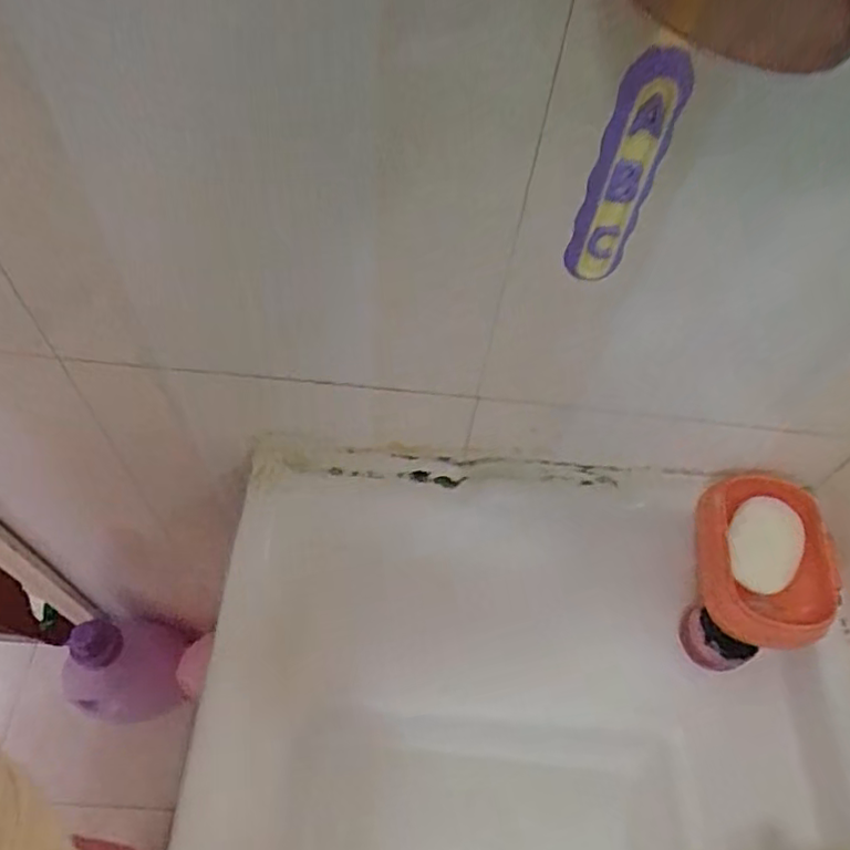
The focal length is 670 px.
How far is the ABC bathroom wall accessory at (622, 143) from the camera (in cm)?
21.7
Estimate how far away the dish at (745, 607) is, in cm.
51.2
